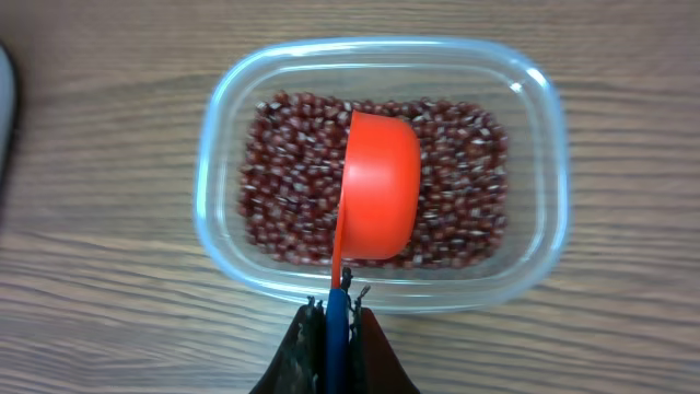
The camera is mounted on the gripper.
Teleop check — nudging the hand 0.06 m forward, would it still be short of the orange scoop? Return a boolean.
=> false
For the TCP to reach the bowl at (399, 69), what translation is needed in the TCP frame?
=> You'd move 0.024 m right, 0.055 m up and 0.108 m forward.
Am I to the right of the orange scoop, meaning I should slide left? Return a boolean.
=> false
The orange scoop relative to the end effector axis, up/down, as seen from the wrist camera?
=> Looks like 0.016 m up.
